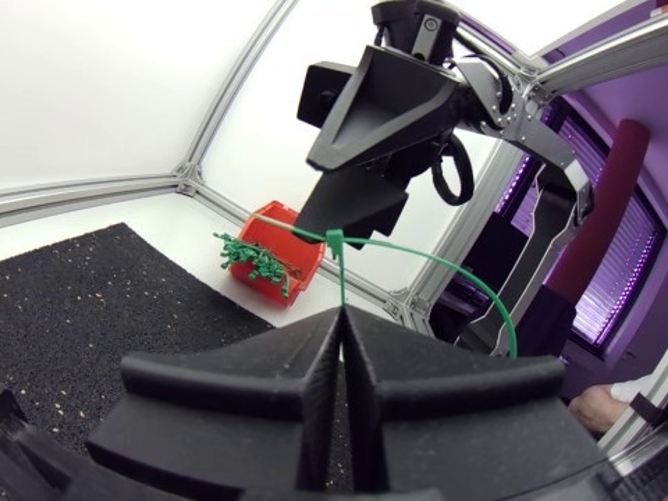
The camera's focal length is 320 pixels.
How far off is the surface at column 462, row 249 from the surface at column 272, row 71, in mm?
~702 millimetres

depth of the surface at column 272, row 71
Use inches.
~28.9 inches

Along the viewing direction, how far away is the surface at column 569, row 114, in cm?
~207.6 centimetres

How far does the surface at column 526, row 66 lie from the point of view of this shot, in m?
~0.632 metres

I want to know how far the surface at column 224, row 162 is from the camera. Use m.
~0.807 metres

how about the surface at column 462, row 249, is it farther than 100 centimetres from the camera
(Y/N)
N

